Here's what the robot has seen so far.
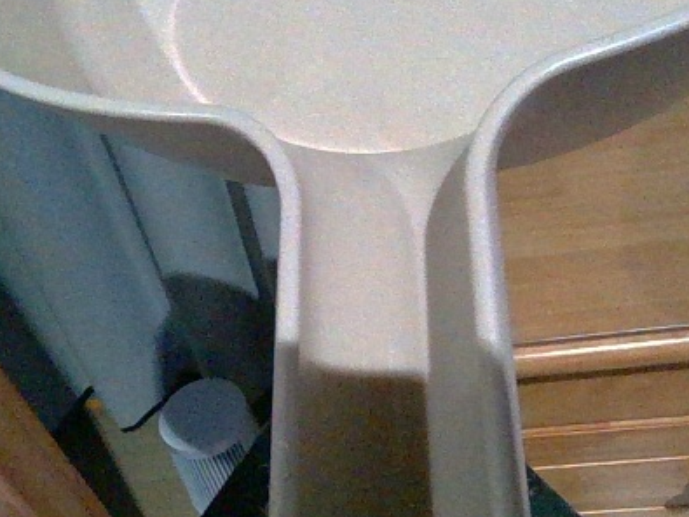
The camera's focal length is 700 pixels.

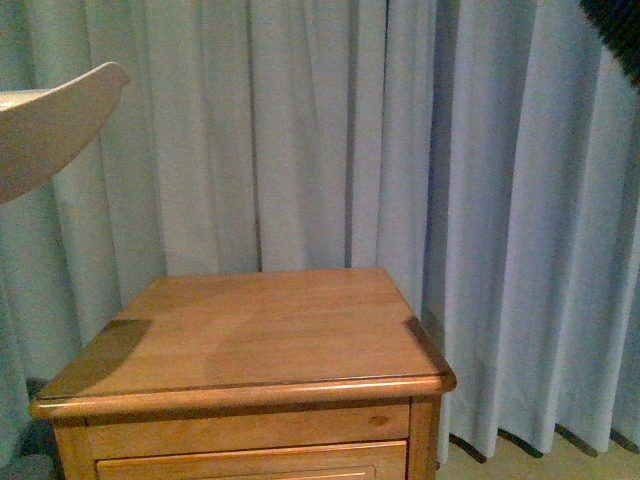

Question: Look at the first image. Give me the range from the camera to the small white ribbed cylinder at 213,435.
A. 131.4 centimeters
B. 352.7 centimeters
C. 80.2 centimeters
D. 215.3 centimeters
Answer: C.

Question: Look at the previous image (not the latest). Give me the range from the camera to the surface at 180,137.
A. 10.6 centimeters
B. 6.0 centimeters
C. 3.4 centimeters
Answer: A.

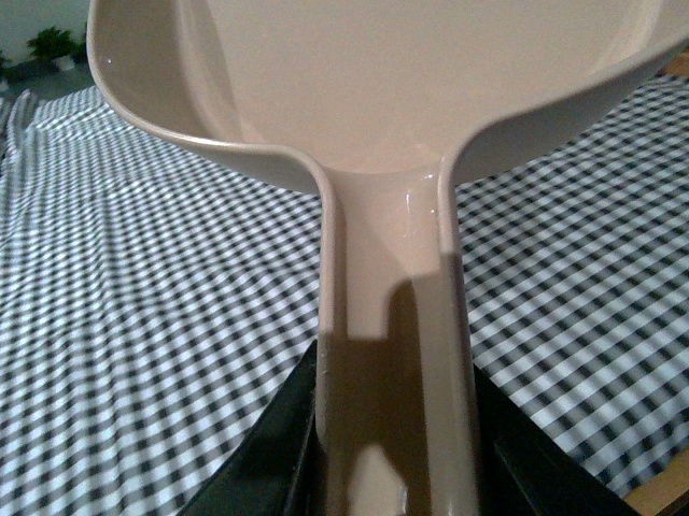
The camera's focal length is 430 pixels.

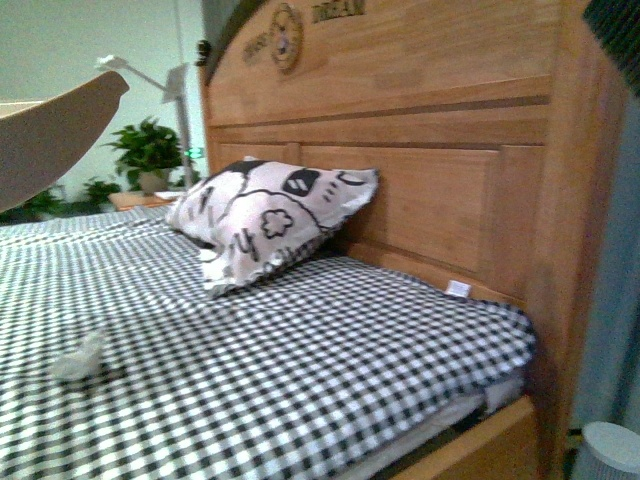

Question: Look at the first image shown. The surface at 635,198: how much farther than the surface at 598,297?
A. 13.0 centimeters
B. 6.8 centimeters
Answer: B.

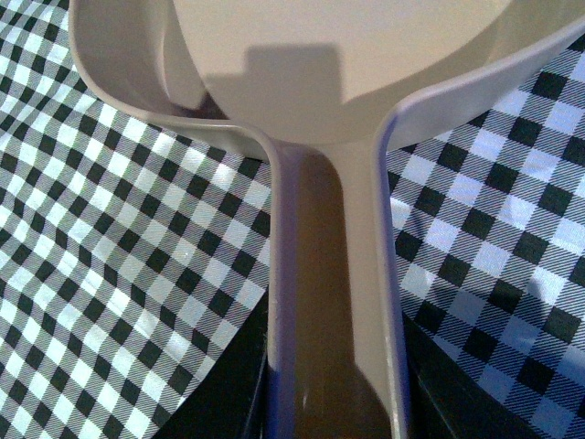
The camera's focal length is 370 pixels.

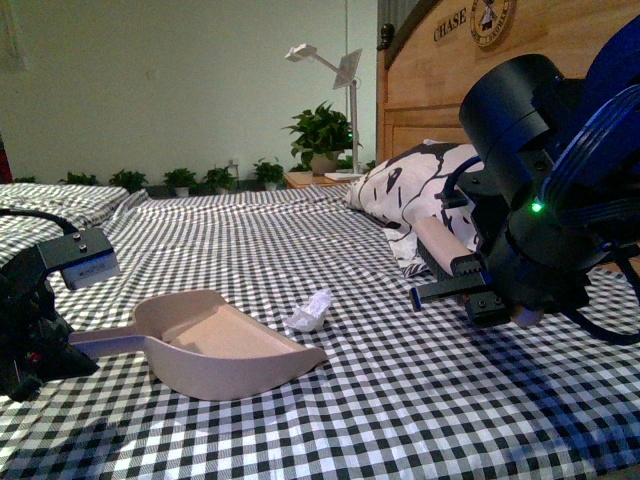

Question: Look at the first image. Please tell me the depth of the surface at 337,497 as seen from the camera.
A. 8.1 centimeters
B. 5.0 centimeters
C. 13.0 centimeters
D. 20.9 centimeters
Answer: A.

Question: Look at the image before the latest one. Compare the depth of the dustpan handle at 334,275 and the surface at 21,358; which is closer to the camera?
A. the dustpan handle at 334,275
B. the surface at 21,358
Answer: A.

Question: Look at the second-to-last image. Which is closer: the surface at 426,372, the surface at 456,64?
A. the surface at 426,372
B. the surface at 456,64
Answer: A.

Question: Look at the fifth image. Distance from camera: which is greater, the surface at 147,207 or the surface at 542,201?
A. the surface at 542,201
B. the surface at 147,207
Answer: B.

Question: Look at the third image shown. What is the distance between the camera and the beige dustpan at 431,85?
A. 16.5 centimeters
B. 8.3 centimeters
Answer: A.

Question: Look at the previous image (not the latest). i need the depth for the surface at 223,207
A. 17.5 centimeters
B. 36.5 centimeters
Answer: A.

